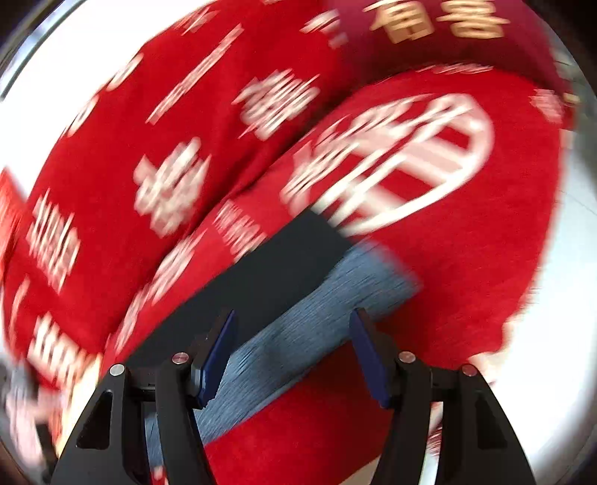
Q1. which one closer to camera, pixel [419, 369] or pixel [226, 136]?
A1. pixel [419, 369]

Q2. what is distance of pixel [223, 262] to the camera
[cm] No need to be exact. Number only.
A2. 33

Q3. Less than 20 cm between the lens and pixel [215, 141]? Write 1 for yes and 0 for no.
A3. 0

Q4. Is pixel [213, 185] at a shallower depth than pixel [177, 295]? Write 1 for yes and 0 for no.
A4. 0

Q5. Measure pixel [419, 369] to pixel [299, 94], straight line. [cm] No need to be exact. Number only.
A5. 54

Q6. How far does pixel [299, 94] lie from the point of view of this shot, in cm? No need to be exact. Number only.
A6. 42

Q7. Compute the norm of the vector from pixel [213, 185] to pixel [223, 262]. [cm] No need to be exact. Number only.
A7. 22

